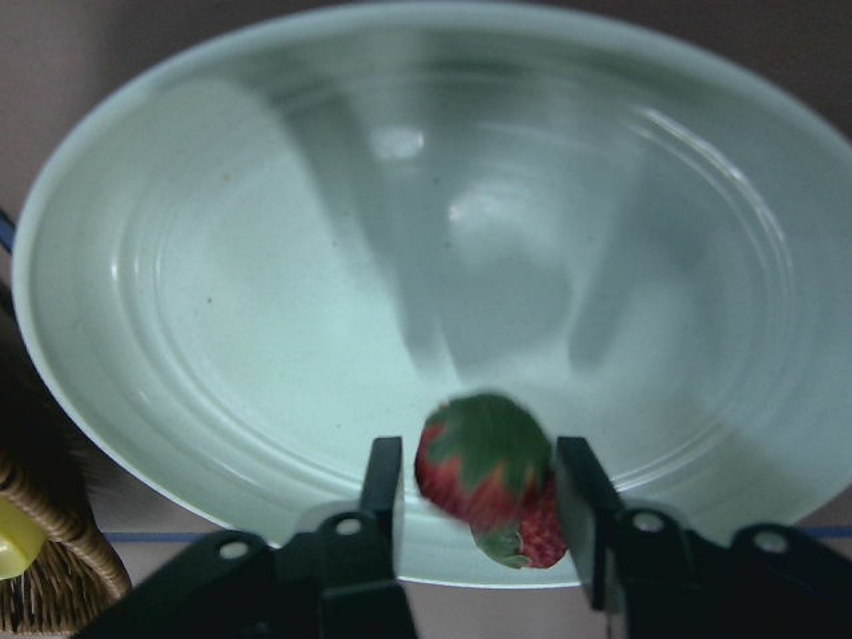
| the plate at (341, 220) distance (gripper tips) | 7 cm |
